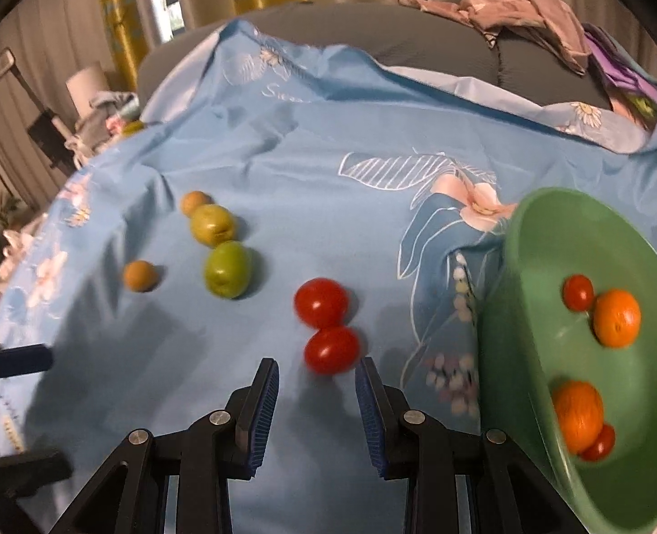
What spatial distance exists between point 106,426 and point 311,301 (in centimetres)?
16.7

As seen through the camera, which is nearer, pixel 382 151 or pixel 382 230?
pixel 382 230

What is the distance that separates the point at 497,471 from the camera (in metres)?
0.047

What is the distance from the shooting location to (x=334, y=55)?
1.147 feet

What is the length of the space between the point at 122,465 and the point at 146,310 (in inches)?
6.34

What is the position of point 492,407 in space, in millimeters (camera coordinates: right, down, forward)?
(70, 57, 92)

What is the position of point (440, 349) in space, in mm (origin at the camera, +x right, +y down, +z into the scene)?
(58, 41, 130)

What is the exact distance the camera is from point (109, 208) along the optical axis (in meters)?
0.229

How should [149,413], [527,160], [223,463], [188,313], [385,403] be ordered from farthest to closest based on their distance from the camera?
[527,160]
[188,313]
[149,413]
[385,403]
[223,463]

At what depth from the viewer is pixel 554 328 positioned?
14.7 cm

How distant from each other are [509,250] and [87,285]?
0.281 meters

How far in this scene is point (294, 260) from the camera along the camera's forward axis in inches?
7.83

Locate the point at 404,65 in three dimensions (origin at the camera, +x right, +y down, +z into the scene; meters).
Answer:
(0.128, -0.341, 0.368)

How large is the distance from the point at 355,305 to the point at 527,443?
0.416 ft

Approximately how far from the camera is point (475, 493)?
49mm

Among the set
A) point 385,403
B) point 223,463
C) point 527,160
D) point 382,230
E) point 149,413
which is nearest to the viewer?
point 223,463

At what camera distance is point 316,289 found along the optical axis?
0.506ft

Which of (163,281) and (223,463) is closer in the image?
(223,463)

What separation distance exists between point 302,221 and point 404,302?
0.334 ft

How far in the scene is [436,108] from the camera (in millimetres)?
381

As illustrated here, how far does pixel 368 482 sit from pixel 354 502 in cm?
1.3

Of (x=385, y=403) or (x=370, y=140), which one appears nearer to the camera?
(x=385, y=403)

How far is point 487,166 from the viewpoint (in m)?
0.253
